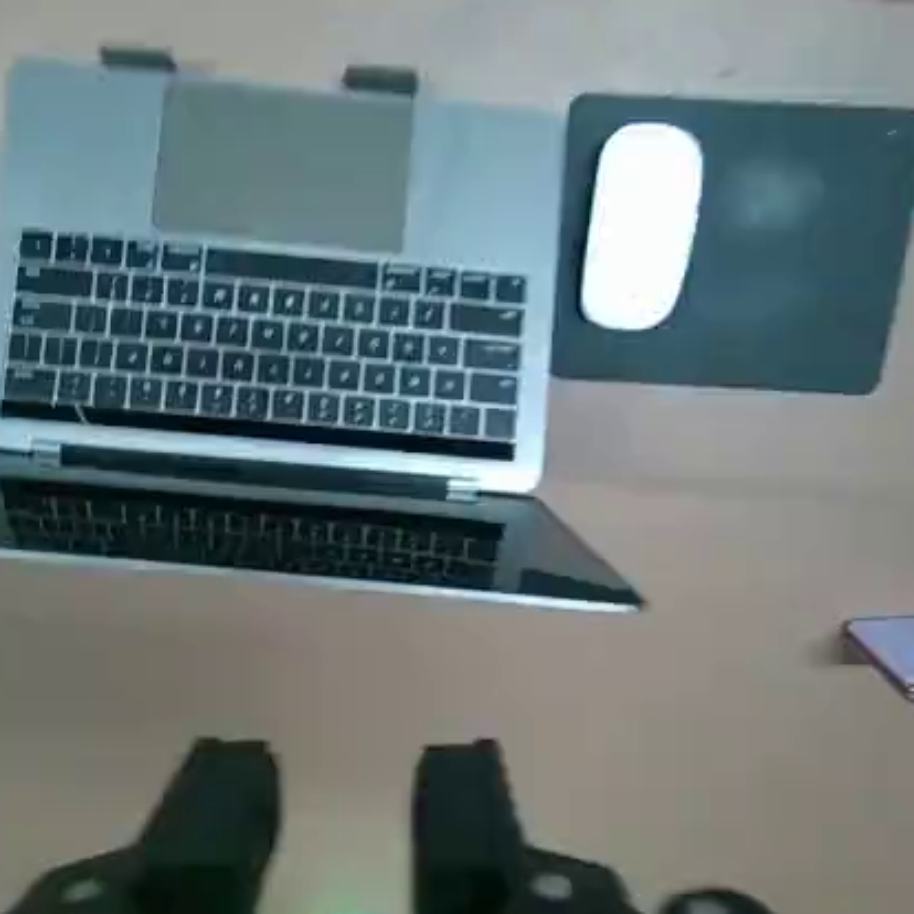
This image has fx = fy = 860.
Prompt: Does a rightward nudge carry the white mouse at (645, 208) away from the centre or toward the centre of the image?
Response: Away from the centre

Prompt: To move the white mouse onto the spot of the laptop by the shortest path, which way does it go in the image, left or right?
Response: Left

